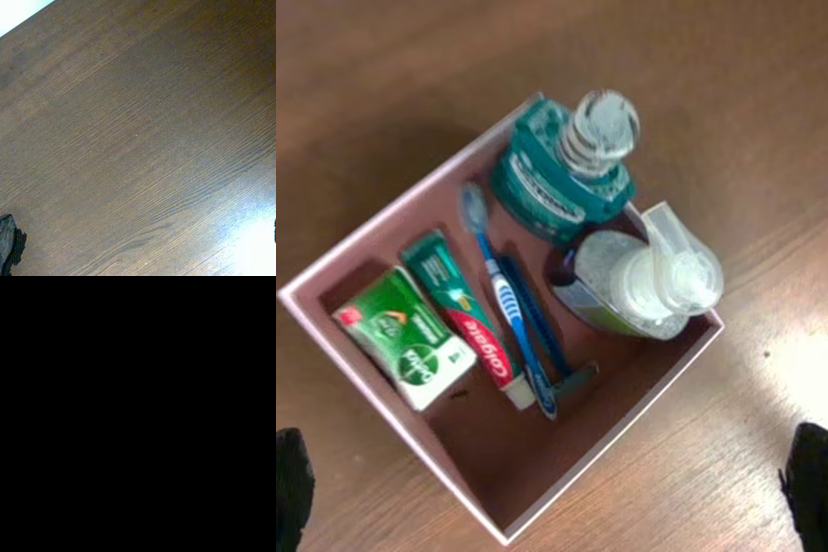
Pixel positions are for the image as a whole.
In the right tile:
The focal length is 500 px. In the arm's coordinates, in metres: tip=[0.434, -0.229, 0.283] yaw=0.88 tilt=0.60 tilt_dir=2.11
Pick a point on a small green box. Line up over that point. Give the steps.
Small green box: pixel (407, 338)
Going straight down, the gripper lands at: (466, 362)
Gap right in the image ≈ -0.040 m
Gap up in the image ≈ 0.017 m
Image right, in the arm's axes = (cos(yaw), sin(yaw)) = (cos(0.88), sin(0.88)) = (0.637, 0.771)
Image up, in the arm's axes = (-sin(yaw), cos(yaw)) = (-0.771, 0.637)
Move = gap right * image right + gap up * image up = -0.040 * (0.637, 0.771) + 0.017 * (-0.771, 0.637) = (-0.039, -0.020) m
New position = tip + move = (0.434, -0.229) + (-0.039, -0.020) = (0.395, -0.249) m
Distance to move = sqrt((-0.039)^2 + (-0.020)^2) = 0.044 m
Already lined up (within 0.02 m)? 0.044 >= 0.02, so no
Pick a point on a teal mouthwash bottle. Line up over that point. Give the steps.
Teal mouthwash bottle: pixel (560, 171)
Going straight down, the gripper lands at: (466, 362)
Gap right in the image ≈ 0.039 m
Gap up in the image ≈ 0.106 m
Image right, in the arm's axes = (cos(yaw), sin(yaw)) = (cos(0.88), sin(0.88)) = (0.637, 0.771)
Image up, in the arm's axes = (-sin(yaw), cos(yaw)) = (-0.771, 0.637)
Move = gap right * image right + gap up * image up = 0.039 * (0.637, 0.771) + 0.106 * (-0.771, 0.637) = (-0.057, 0.098) m
New position = tip + move = (0.434, -0.229) + (-0.057, 0.098) = (0.377, -0.131) m
Distance to move = sqrt((-0.057)^2 + 0.098^2) = 0.113 m
Already lined up (within 0.02 m)? 0.113 >= 0.02, so no
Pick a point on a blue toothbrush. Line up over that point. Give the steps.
Blue toothbrush: pixel (514, 309)
Going straight down, the gripper lands at: (466, 362)
Gap right in the image ≈ 0.036 m
Gap up in the image ≈ 0.039 m
Image right, in the arm's axes = (cos(yaw), sin(yaw)) = (cos(0.88), sin(0.88)) = (0.637, 0.771)
Image up, in the arm's axes = (-sin(yaw), cos(yaw)) = (-0.771, 0.637)
Move = gap right * image right + gap up * image up = 0.036 * (0.637, 0.771) + 0.039 * (-0.771, 0.637) = (-0.007, 0.053) m
New position = tip + move = (0.434, -0.229) + (-0.007, 0.053) = (0.427, -0.176) m
Distance to move = sqrt((-0.007)^2 + 0.053^2) = 0.053 m
Already lined up (within 0.02 m)? 0.053 >= 0.02, so no
